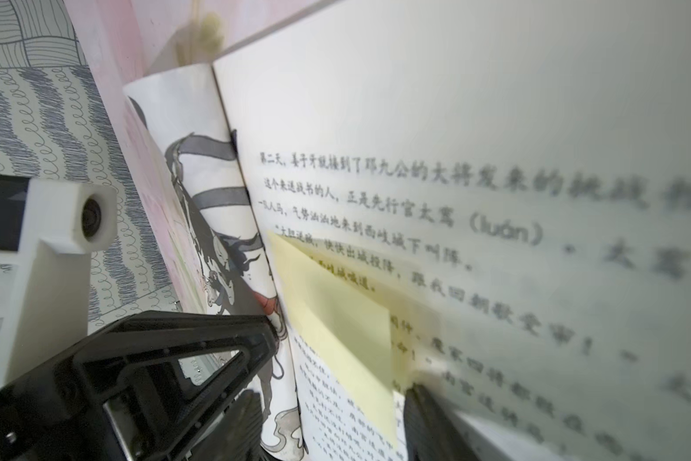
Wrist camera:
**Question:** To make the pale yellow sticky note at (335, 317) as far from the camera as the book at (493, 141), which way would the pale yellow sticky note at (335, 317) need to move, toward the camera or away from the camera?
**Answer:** toward the camera

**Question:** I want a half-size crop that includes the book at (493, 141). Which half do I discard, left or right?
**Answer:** left

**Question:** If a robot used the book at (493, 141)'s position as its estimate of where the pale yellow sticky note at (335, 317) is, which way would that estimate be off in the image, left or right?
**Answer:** right

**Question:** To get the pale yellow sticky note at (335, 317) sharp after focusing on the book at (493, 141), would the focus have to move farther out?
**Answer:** yes

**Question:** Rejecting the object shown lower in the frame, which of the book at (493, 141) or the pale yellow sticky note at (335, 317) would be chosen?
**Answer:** the book

